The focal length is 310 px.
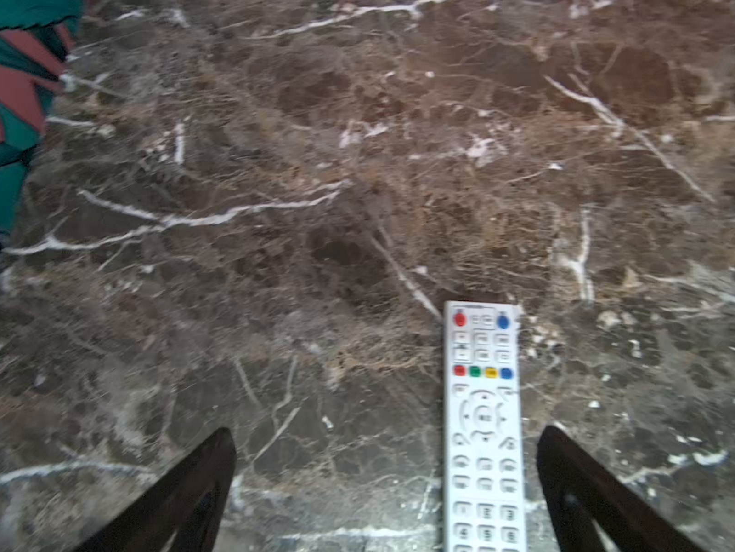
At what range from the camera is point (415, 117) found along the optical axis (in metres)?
0.271

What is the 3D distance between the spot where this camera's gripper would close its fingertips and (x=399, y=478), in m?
0.150

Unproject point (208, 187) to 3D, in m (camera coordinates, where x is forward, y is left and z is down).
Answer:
(0.273, 0.137, -0.072)

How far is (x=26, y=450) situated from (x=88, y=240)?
15.0 centimetres

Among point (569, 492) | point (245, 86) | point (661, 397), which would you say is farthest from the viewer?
point (245, 86)

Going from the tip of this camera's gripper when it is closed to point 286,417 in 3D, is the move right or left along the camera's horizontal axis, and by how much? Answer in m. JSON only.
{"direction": "left", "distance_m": 0.063}

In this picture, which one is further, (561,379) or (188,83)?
(188,83)

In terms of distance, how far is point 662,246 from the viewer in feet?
0.764

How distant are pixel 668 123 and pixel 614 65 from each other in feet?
0.225

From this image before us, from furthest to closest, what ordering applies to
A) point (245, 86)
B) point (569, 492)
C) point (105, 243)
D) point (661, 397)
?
1. point (245, 86)
2. point (105, 243)
3. point (661, 397)
4. point (569, 492)

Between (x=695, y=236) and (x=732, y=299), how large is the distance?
50mm

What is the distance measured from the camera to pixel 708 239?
0.231 metres

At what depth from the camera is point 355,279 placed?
248mm

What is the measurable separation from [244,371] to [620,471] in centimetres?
27.5

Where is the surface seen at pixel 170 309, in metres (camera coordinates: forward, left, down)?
(0.254, 0.156, 0.024)

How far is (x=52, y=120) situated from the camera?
0.979 ft

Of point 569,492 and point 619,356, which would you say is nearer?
point 569,492

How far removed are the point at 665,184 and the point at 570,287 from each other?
12.0cm

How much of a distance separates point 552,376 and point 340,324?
162 millimetres

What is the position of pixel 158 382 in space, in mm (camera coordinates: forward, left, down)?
(244, 157, 74)

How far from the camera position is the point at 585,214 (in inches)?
9.56

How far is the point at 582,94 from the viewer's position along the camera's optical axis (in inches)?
10.38

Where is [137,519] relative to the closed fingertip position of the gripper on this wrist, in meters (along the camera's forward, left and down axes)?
(-0.027, 0.051, -0.001)

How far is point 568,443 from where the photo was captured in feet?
0.268

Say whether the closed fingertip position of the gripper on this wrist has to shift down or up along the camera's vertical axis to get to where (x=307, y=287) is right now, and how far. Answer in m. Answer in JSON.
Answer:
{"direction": "up", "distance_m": 0.040}

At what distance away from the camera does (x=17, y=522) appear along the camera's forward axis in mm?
232
